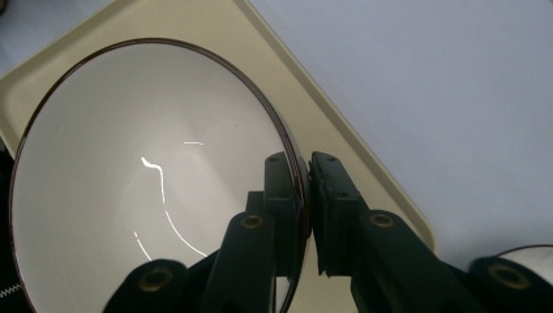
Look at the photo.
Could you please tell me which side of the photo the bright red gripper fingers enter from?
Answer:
The bottom, but they're black or dark, not red.
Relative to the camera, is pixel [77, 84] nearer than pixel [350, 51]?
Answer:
Yes.
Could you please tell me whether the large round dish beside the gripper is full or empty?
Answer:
It looks empty.
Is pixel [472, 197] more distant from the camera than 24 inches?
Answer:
No.
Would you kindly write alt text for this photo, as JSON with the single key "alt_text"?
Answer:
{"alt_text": "A dark robotic gripper at the rim of a white bowl with a brown edge, resting on a cream tray on a pale surface."}
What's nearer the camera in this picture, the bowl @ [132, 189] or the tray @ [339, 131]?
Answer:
The bowl.
